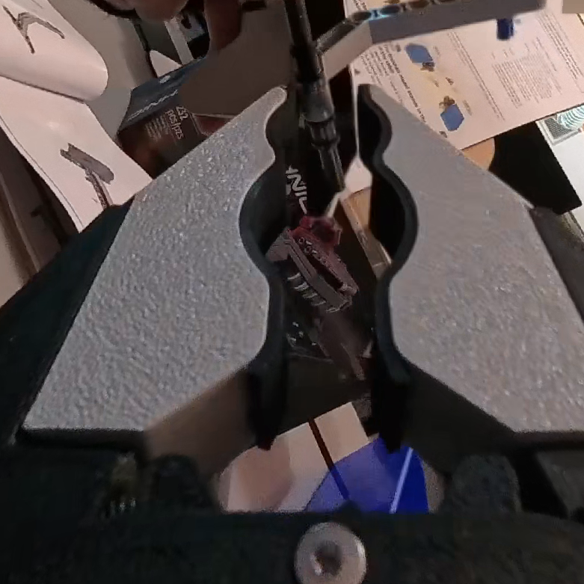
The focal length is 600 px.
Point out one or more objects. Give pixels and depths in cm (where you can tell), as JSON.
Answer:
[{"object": "printed sheet", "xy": [466, 69], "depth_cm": 61.3}, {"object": "dark box", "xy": [167, 108]}, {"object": "axle", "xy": [314, 108], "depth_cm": 14.4}, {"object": "beam", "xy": [434, 19], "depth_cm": 14.8}, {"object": "open instruction booklet", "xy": [15, 39], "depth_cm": 34.4}]

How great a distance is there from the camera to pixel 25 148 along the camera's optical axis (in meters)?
0.324

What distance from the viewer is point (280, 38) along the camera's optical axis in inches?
7.49

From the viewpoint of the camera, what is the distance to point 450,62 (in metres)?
0.610

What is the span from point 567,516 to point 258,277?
44 millimetres

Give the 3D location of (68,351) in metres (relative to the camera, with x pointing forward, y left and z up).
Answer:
(0.077, 0.026, -0.006)

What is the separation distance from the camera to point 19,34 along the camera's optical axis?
1.142ft

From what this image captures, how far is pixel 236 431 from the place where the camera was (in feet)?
0.259

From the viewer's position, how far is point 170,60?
2.263 ft

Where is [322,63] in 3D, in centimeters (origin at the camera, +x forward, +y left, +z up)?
(14.2, -0.8, 5.8)

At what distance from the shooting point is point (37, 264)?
0.329m

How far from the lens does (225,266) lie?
0.279 ft
